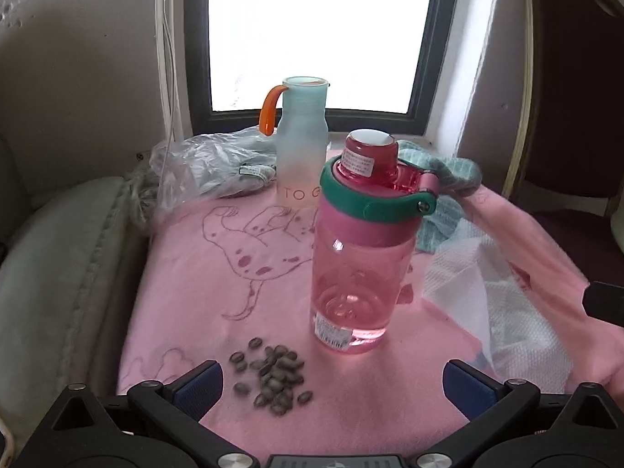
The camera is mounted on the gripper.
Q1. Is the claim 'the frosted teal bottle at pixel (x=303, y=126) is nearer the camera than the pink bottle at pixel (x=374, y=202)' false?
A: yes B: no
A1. A: yes

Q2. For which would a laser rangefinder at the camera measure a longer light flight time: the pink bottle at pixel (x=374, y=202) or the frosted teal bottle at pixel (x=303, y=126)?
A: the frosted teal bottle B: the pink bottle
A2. A: the frosted teal bottle

